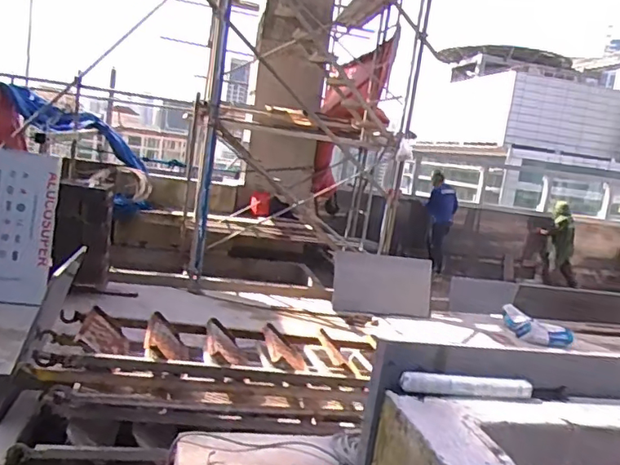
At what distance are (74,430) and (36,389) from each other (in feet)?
0.870

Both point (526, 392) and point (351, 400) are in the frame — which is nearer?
point (526, 392)

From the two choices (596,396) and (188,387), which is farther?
(188,387)

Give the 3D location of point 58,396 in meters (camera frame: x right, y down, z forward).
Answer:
(-1.227, 0.803, 2.553)

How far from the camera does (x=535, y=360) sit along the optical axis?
4.576ft

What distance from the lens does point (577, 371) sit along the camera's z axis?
55.19 inches

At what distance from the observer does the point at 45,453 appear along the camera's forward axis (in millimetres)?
2385

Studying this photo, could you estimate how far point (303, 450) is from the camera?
1.650 meters

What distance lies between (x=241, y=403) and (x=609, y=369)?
1.577m

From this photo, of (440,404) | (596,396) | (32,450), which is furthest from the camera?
(32,450)

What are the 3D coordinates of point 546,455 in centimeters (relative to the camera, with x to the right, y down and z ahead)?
(53.4, 50.6, 123.2)

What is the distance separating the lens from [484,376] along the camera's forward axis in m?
1.337

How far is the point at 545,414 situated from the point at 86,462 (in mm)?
1999

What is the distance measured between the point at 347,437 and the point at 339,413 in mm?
887

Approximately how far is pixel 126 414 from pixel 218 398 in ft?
1.421

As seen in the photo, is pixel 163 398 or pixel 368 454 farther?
pixel 163 398

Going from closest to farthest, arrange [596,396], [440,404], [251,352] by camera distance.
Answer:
1. [440,404]
2. [596,396]
3. [251,352]

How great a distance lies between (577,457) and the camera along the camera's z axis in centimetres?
125.0

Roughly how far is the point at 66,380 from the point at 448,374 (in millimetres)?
1875

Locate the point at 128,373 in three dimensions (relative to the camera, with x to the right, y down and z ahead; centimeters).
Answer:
(-82.5, 64.1, 239.2)

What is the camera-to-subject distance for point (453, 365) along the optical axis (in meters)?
1.323

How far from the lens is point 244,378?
97.32 inches

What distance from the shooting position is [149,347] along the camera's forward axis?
93.72 inches
